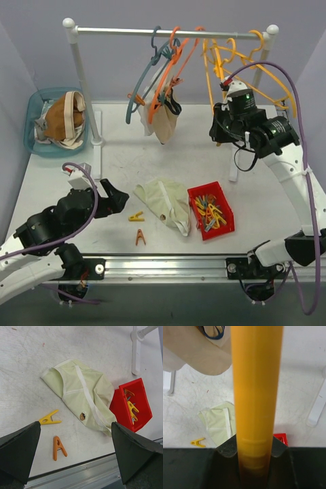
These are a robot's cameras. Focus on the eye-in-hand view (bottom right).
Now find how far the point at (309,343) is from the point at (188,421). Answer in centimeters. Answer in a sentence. They're about 51.6cm apart.
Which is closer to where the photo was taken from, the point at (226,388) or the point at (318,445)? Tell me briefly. Closer: the point at (318,445)
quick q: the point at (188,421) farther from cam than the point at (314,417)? yes
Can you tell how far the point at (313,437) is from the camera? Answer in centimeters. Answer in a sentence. The camera is 41.5cm from the point at (313,437).
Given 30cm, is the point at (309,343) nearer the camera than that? no
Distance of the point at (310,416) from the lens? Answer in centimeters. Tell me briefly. 40.2cm, roughly.
